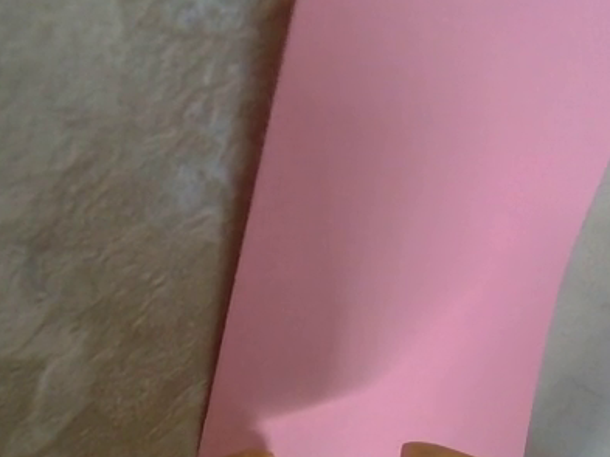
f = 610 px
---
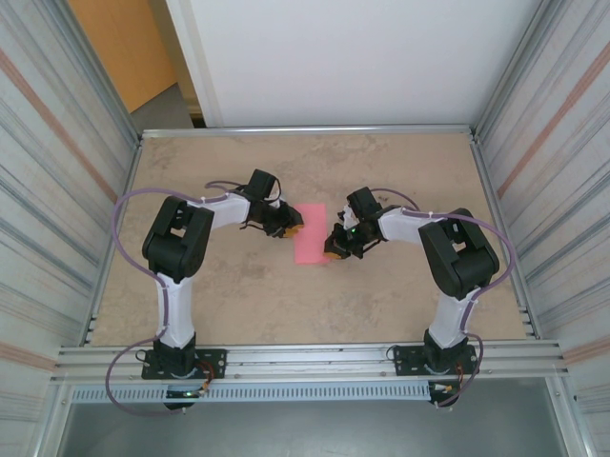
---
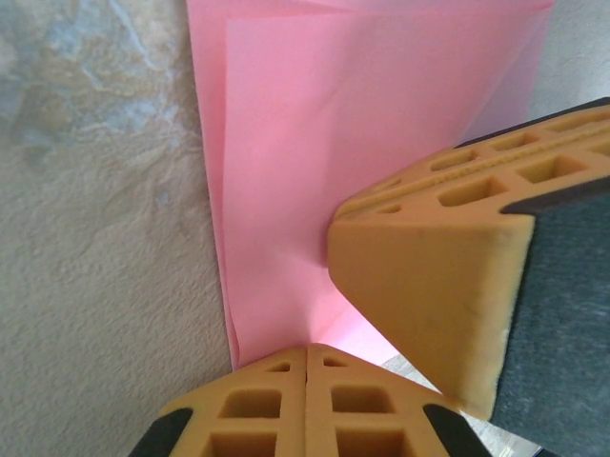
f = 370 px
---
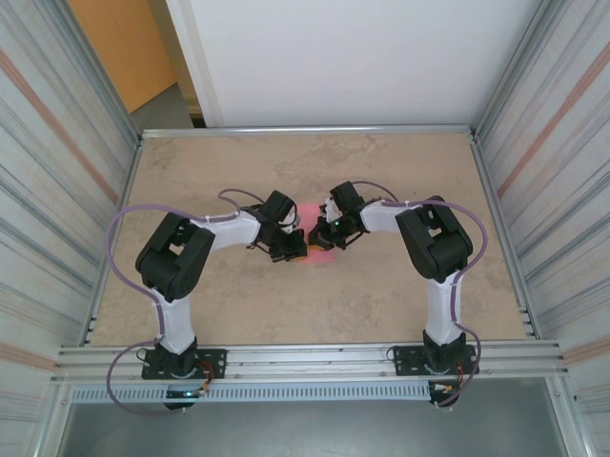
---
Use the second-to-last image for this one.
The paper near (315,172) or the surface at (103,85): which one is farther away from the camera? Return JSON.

{"answer": "paper near (315,172)"}

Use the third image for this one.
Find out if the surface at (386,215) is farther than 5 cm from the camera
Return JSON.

{"answer": true}

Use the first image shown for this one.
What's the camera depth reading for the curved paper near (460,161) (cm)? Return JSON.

{"answer_cm": 9.3}

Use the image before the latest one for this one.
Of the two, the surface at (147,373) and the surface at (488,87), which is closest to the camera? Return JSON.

{"answer": "surface at (147,373)"}

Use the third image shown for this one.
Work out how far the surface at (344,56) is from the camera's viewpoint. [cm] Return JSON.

{"answer_cm": 6.8}

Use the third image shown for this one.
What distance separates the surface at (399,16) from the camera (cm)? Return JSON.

{"answer_cm": 7.1}

